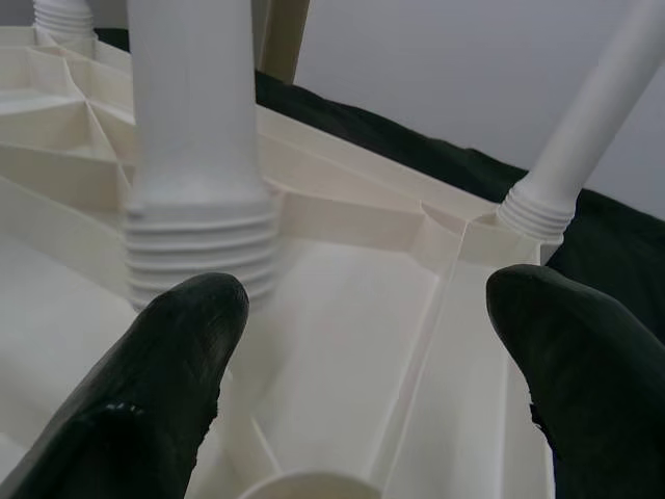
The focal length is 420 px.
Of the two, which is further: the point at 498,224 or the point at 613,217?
the point at 613,217

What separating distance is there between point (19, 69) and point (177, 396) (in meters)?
0.41

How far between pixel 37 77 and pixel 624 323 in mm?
442

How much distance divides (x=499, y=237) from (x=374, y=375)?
5.40 inches

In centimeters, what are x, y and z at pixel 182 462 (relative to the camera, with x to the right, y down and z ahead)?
(-2.4, 3.5, 6.7)

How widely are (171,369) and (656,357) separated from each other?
7.4 cm

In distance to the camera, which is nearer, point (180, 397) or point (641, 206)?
point (180, 397)

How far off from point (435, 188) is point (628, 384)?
246 mm

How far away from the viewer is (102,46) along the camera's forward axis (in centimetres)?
40.7

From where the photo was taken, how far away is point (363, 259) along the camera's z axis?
0.891ft

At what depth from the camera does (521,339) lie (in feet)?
0.29

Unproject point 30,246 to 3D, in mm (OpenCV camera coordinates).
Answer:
(-135, 2, 187)

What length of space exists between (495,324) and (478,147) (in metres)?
0.45

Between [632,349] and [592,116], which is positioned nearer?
[632,349]

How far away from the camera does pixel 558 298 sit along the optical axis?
0.08 meters

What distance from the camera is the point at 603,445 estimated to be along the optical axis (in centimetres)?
6.5

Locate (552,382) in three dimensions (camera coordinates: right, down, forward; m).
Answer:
(0.040, 0.025, 0.076)

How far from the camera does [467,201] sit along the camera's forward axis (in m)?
0.30

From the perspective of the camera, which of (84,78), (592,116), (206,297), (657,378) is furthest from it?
(84,78)

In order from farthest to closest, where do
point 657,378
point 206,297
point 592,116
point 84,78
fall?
point 84,78
point 592,116
point 206,297
point 657,378

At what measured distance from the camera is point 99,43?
1.344ft

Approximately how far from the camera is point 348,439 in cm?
15.5

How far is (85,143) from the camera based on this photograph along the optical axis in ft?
1.01
